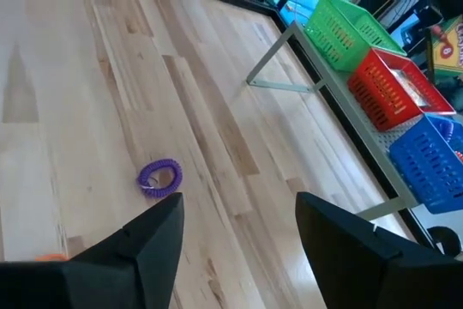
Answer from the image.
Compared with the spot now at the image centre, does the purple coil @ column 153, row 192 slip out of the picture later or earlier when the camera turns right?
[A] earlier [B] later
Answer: A
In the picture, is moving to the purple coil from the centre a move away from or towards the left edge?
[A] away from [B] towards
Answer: B
